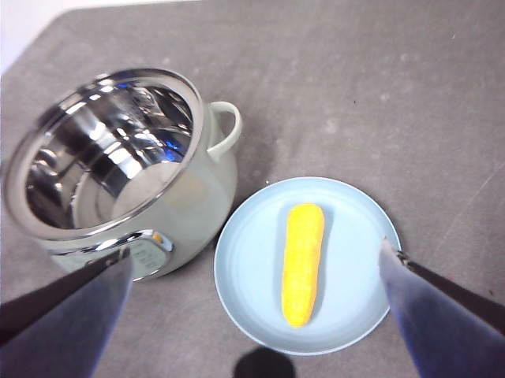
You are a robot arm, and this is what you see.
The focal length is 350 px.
To bring the corn within the gripper's grasp, should the gripper travel toward the camera image's left side?
no
Which edge of the image, right or left, is the corn closer to than the gripper is?
right
If the image were cropped to keep only x >= width / 2, would the part of the light-blue plate at (x=351, y=305) be cut out?
no
If the hand sits mid-frame, which side of it, right or left, has less room to spare because of the light-blue plate at (x=351, y=305)?
right
